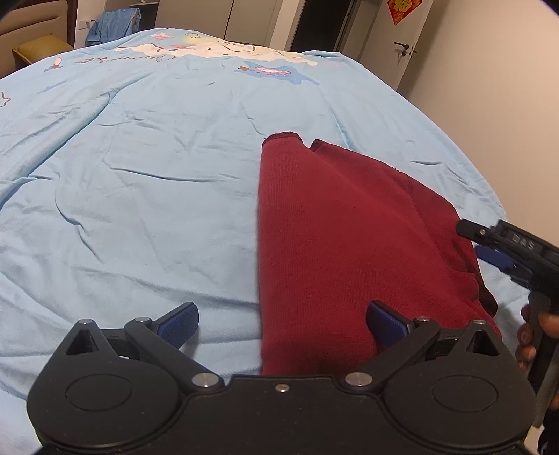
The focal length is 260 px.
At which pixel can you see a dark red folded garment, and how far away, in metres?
(342, 228), 0.192 metres

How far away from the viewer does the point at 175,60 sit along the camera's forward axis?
2.179ft

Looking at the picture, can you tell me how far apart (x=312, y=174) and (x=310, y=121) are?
10.63 inches

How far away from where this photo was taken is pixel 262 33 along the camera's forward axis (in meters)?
2.09

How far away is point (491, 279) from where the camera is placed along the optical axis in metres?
0.28

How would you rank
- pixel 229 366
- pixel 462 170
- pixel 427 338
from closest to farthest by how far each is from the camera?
pixel 427 338 < pixel 229 366 < pixel 462 170

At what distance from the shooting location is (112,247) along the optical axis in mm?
175

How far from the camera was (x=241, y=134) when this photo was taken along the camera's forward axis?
1.158 feet

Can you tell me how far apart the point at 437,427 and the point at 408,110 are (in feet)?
2.95

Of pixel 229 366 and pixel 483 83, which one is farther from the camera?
pixel 483 83

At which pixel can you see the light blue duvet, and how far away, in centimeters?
(140, 175), 23.8 centimeters

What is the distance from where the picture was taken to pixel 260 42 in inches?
85.47

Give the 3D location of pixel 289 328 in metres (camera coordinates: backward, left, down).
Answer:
(-0.139, -0.003, 0.048)

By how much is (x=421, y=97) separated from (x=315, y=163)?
2.47m

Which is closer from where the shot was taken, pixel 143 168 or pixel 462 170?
pixel 143 168

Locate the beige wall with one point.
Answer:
[489, 70]

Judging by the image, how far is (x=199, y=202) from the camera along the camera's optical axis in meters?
0.23

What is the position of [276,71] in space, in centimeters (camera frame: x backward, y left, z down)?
(-72.4, 2.5, -55.1)

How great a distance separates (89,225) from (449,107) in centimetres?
236.5

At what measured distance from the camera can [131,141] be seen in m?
0.28
